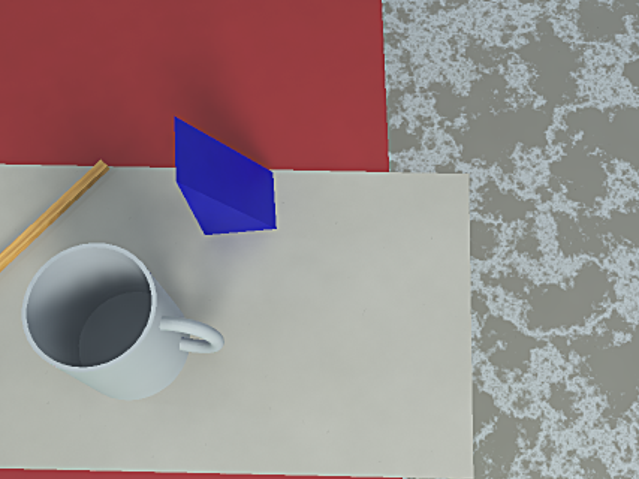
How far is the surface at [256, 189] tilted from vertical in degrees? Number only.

29

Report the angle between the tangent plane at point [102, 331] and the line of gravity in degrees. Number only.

90

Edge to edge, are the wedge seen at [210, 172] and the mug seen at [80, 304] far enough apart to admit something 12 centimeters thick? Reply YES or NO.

NO

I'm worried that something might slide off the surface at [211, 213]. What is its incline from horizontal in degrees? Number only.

90

